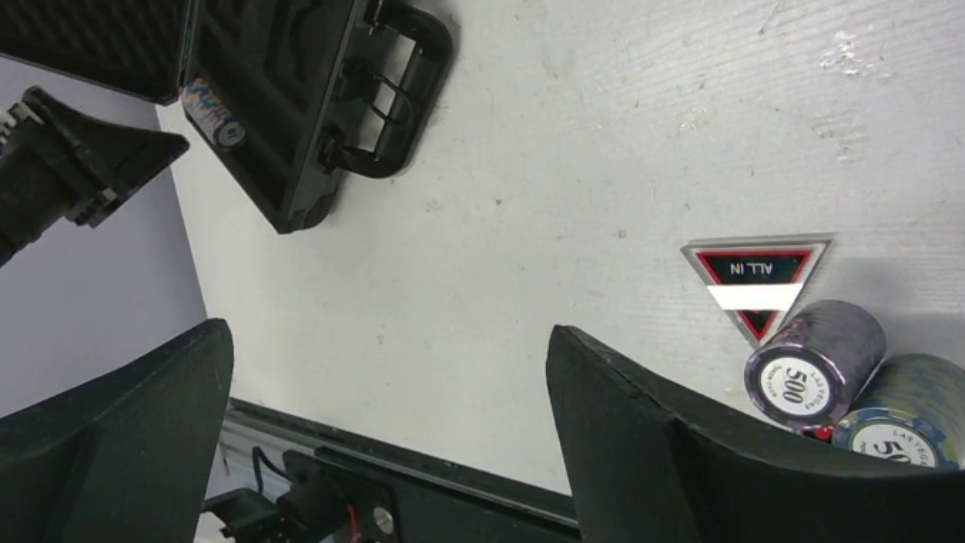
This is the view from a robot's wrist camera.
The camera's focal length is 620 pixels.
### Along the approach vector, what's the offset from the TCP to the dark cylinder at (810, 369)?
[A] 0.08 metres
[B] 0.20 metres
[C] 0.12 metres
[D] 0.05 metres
D

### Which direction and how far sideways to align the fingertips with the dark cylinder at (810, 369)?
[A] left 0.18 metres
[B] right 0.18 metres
B

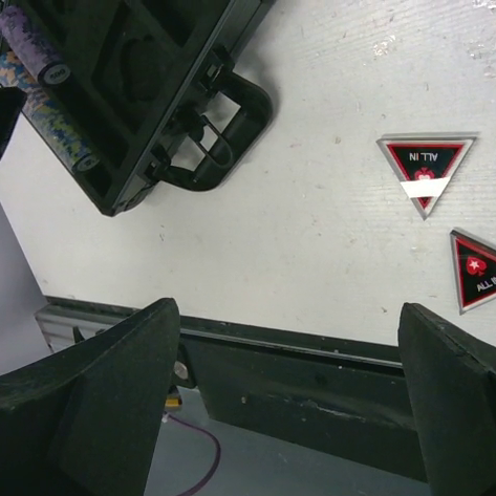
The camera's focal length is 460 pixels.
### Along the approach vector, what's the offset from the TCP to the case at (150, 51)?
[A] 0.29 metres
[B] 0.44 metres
A

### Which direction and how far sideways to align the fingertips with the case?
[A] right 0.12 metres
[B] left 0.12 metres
B

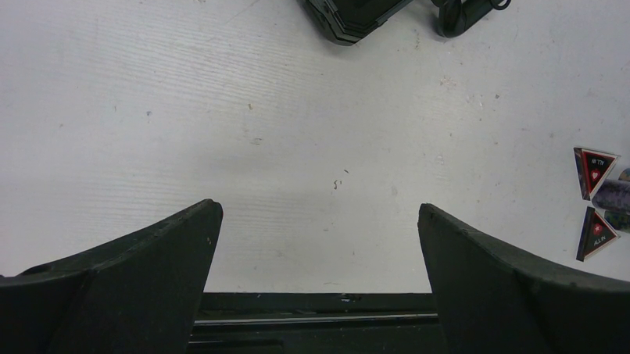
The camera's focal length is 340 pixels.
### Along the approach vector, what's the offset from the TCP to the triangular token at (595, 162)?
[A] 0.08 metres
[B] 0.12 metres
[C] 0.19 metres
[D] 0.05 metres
C

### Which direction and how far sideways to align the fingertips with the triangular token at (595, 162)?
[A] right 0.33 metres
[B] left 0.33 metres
A

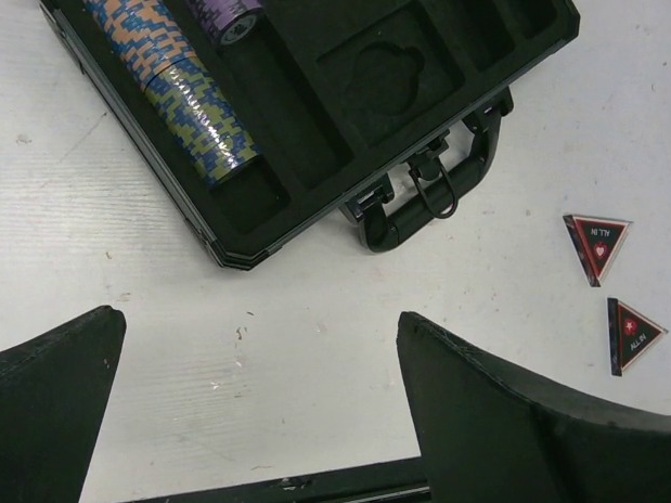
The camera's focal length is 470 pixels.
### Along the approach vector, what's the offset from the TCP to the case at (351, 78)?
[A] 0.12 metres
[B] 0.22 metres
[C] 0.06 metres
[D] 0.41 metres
B

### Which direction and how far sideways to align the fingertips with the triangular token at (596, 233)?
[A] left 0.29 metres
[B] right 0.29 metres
B

